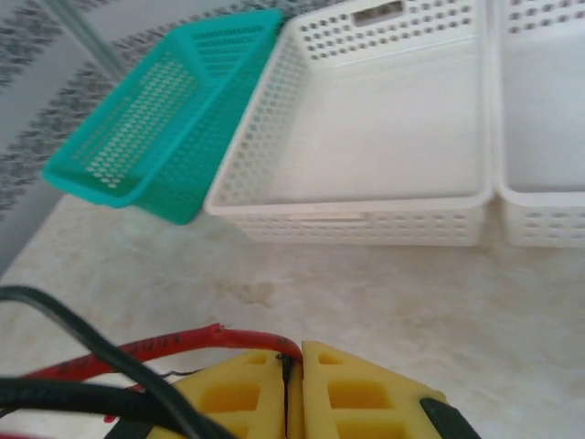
depth at pixel <264, 396> (centimetres): 7
sensor-to-pixel <221, 390> distance (centimetres): 7
estimated depth of pixel <466, 418> (centimetres): 25
more distant: pixel <167, 284> or pixel <387, 333>: pixel <167, 284>
spatial distance pixel <236, 401> to pixel <466, 418> (centimetres): 24
pixel <264, 396> distance from pixel <476, 86> (centimetres): 44
